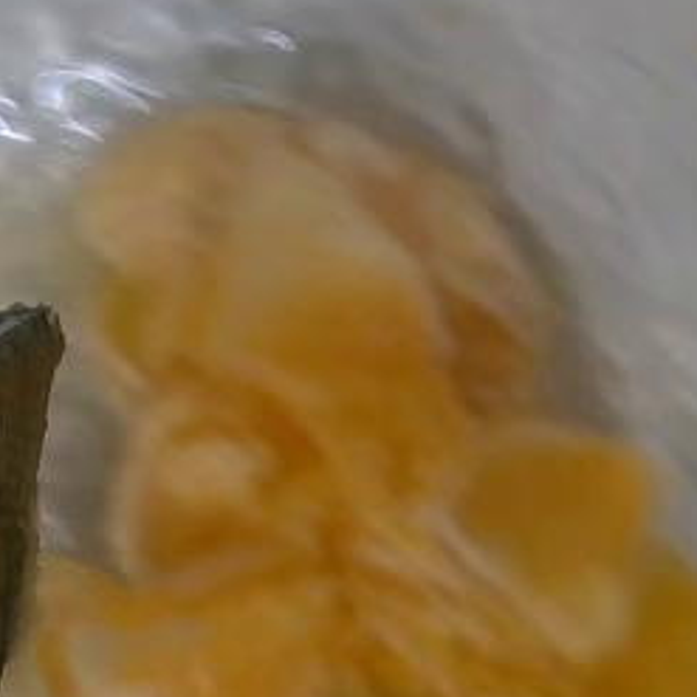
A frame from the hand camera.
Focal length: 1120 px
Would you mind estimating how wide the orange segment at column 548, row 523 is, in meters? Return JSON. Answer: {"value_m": 0.022}
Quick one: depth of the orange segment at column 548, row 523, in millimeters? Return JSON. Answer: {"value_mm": 128}
